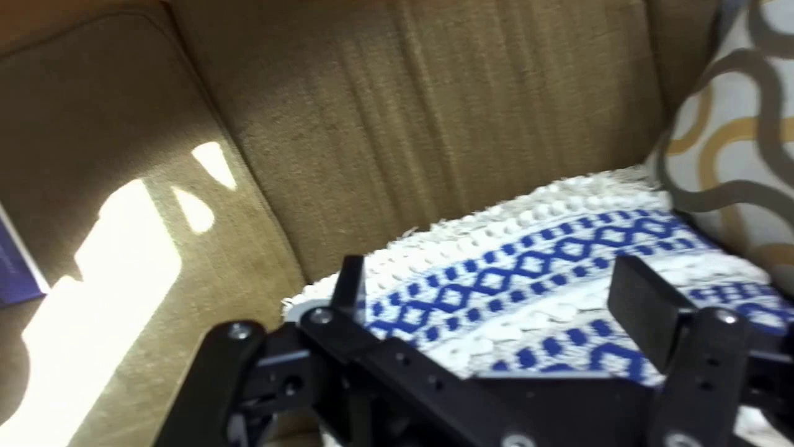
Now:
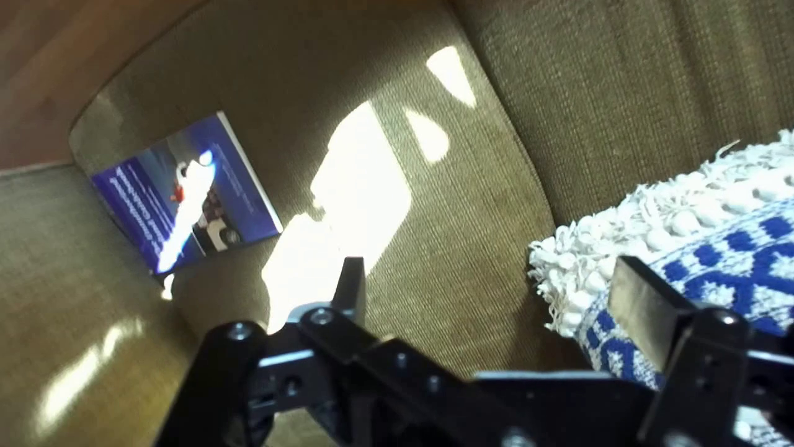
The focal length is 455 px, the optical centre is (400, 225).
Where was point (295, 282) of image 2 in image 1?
[60, 343]
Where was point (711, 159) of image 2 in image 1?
[401, 238]
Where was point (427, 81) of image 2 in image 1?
[193, 167]
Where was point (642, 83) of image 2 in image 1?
[355, 183]
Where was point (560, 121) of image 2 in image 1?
[301, 206]
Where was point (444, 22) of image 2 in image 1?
[208, 122]
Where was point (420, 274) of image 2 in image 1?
[190, 328]
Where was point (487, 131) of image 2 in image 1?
[246, 209]
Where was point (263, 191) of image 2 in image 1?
[28, 253]
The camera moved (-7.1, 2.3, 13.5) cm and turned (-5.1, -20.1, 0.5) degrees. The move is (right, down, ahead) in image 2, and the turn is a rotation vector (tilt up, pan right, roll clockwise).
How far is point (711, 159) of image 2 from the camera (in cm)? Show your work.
Match in image 1: (401, 238)
Lens distortion: small
Corrected for the turn = (401, 238) rotated by (5.1, 20.1, -0.5) degrees = (568, 196)
Disparity in x = 568 - 711 = -143 px
Pixels from centre = 568 - 400 = 168 px
Depth = (focal length * move right - pixels from centre * move ahead) / disparity = (455 * (-7.1) - 168 * 13.5) / (-143) = (-3230.5 - 2268) / (-143) = -5498.5 / (-143) = 38.5 cm
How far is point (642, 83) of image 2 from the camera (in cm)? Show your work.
Match in image 1: (355, 183)
Lens distortion: small
Corrected for the turn = (355, 183) rotated by (5.1, 20.1, -0.5) degrees = (517, 139)
Disparity in x = 517 - 642 = -125 px
Pixels from centre = 517 - 400 = 117 px
Depth = (focal length * move right - pixels from centre * move ahead) / disparity = (455 * (-7.1) - 117 * 13.5) / (-125) = (-3230.5 - 1579.5) / (-125) = -4810 / (-125) = 38.5 cm
